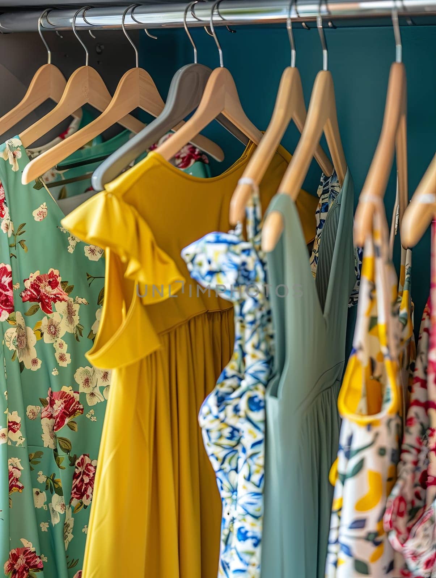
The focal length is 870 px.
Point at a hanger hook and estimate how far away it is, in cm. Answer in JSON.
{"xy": [127, 34], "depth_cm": 121.5}
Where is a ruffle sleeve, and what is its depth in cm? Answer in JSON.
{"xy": [124, 277], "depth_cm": 106.5}
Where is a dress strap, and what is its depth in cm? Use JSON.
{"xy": [252, 208], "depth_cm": 97.7}
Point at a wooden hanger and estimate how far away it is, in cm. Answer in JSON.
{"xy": [308, 145], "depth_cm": 99.1}
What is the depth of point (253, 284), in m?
0.985
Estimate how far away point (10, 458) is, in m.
1.233
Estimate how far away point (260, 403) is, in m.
0.997
